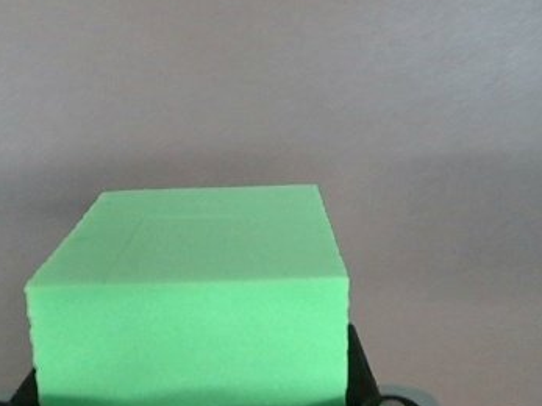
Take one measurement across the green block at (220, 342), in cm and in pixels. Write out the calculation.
Real size ≈ 6.0 cm
Opposite edges: (33, 342), (345, 342)
Size in pixels = 345 - 33 = 312 px
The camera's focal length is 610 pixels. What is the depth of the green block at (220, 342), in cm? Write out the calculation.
Depth = focal length · real size / size in pixels = 610 · 6.0 / 312 = 11.7 cm
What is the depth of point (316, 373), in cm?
11.6
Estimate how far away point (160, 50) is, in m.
0.321
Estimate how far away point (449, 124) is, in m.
0.310
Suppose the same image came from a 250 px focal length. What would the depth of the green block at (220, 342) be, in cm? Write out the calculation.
Depth = focal length · real size / size in pixels = 250 · 6.0 / 312 = 4.8 cm
